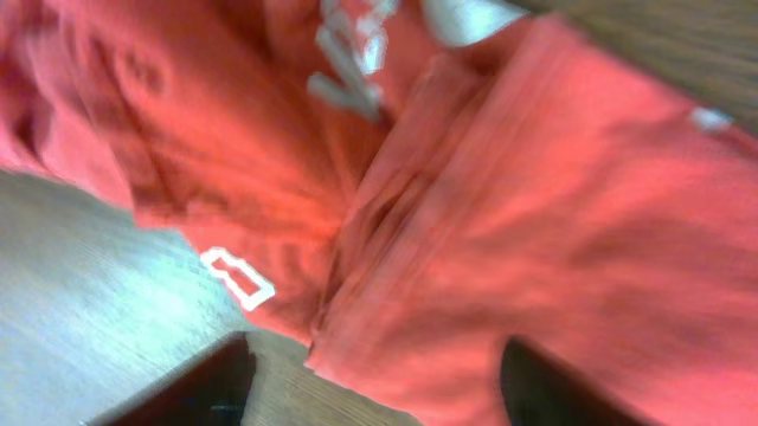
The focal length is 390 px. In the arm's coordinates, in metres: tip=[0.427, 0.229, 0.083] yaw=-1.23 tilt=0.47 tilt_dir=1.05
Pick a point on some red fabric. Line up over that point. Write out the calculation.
Red fabric: pixel (533, 211)
Where the gripper would land: (414, 302)
Gap right in the picture ≈ 0.038 m
Gap up in the picture ≈ 0.033 m
Picture right, in the arm's axes = (cos(yaw), sin(yaw)) = (cos(-1.23), sin(-1.23)) = (0.334, -0.942)
Picture up, in the arm's axes = (-sin(yaw), cos(yaw)) = (0.942, 0.334)
Move = gap right · picture right + gap up · picture up = 0.038 · (0.334, -0.942) + 0.033 · (0.942, 0.334) = (0.044, -0.025) m
New position = tip + move = (0.427, 0.229) + (0.044, -0.025) = (0.471, 0.204) m
Distance to move = √(0.044² + (-0.025)²) = 0.051 m
Already lined up (within 0.02 m)? 0.051 ≥ 0.02, so no
